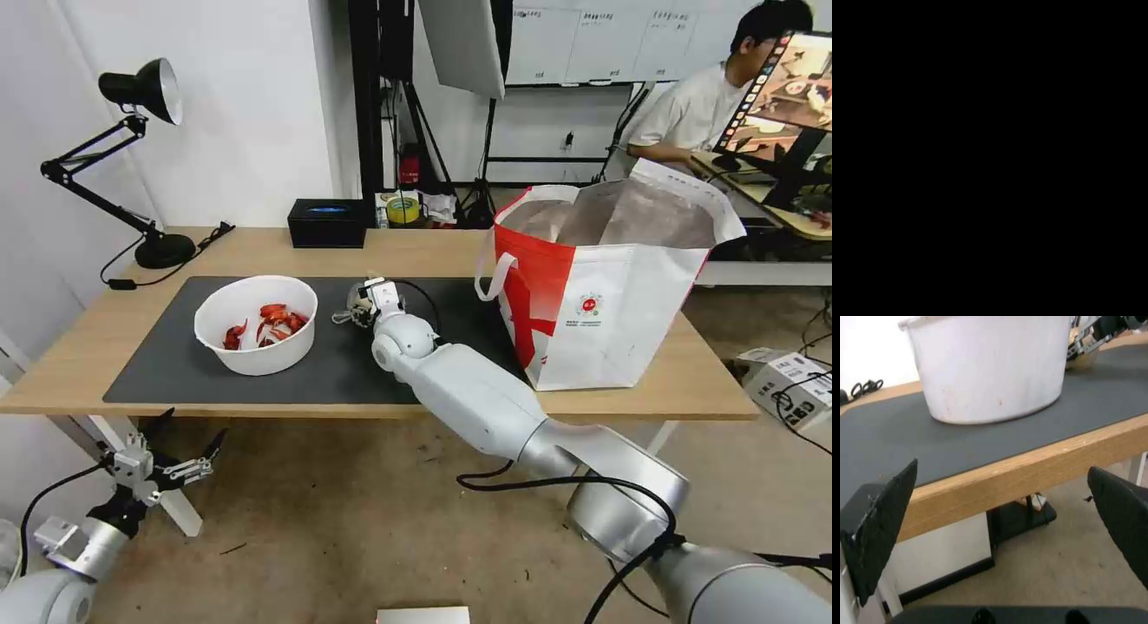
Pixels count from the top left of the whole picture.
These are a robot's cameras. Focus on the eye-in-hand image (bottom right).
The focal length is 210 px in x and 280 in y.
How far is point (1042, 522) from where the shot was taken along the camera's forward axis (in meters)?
1.266

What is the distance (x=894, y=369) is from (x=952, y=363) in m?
0.600

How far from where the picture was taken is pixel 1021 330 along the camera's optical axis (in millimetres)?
213

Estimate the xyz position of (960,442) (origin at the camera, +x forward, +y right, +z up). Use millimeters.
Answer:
(226, -37, 23)

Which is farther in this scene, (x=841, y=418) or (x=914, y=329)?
(x=841, y=418)

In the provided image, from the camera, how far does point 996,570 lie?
3.611 ft

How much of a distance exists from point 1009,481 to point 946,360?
11.7cm

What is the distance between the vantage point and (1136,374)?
363 mm

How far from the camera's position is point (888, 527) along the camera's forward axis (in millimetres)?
94

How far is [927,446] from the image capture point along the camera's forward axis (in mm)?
230

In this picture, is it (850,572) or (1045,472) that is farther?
(1045,472)

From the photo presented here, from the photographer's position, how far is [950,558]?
104.4cm

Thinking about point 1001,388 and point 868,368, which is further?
point 868,368

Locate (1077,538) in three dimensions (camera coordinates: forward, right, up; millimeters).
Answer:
(1202, 478, -293)

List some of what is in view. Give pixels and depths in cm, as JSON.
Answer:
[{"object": "bowl", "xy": [994, 368], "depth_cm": 21.9}]

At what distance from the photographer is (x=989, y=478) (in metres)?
0.180

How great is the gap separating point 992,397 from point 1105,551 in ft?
3.714

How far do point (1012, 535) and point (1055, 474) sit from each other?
41.87 inches
